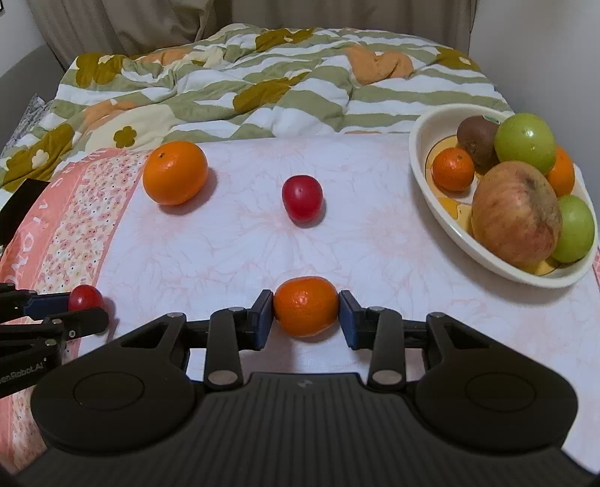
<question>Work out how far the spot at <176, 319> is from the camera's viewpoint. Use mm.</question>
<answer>89</answer>
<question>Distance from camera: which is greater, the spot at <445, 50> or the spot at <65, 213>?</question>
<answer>spot at <445, 50></answer>
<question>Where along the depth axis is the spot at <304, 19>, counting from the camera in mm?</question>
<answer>1012</answer>
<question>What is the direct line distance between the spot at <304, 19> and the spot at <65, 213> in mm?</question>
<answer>1263</answer>
